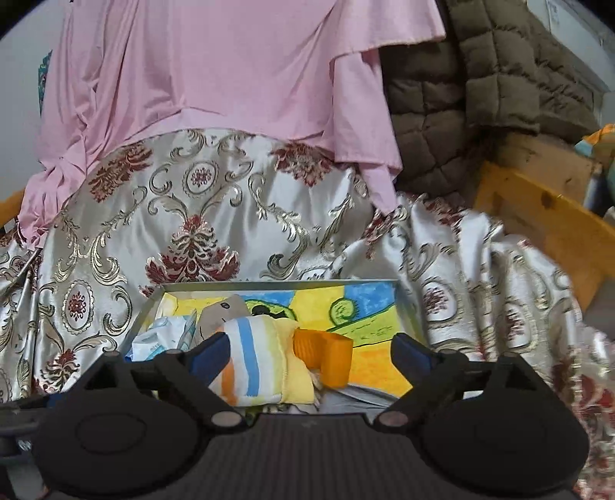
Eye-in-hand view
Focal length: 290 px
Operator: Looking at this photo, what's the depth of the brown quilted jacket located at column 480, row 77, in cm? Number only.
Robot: 33.8
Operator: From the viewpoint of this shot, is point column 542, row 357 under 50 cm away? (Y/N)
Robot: Y.
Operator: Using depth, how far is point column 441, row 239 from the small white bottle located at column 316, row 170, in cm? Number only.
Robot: Small white bottle not found.
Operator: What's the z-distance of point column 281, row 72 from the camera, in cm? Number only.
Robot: 67.4
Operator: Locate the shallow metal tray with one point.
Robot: column 408, row 308
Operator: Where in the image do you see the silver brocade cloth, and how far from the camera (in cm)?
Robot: column 200, row 215, 41.1 cm
